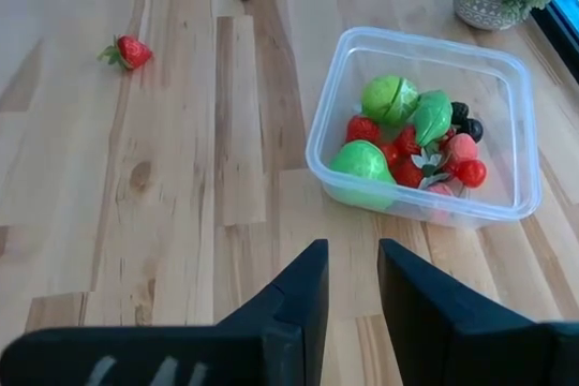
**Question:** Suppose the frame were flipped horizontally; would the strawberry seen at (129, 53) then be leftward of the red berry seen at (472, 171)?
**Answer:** no

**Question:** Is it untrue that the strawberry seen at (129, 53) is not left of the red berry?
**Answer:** yes

